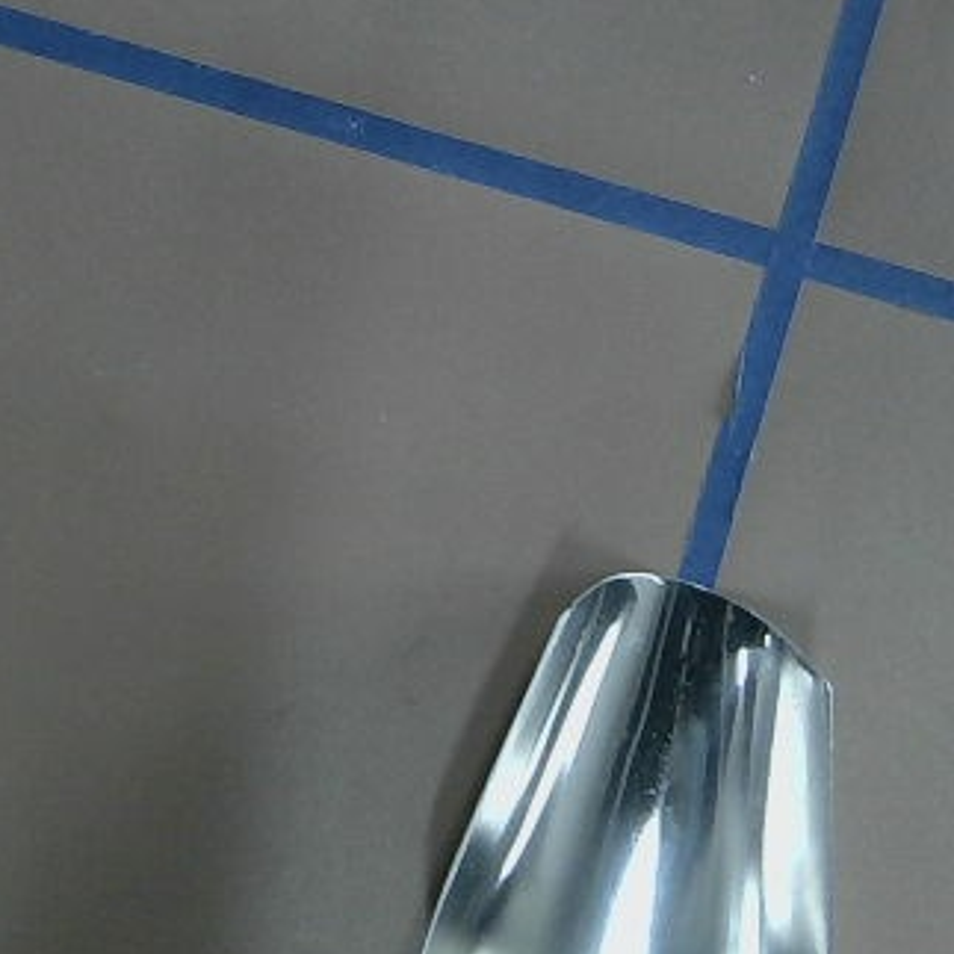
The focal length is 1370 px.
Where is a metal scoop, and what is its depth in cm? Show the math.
Position in the image: (636, 896)
Edges: (474, 818), (828, 818)
Size in the image = 828 - 474 = 354 px
Real size: about 8.8 cm
Distance from the camera = focal length * real size / size in the image = 1370 * 8.8 / 354 = 34.1 cm
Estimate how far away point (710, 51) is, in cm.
35.4
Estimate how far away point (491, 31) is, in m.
0.353
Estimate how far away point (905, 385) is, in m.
0.353
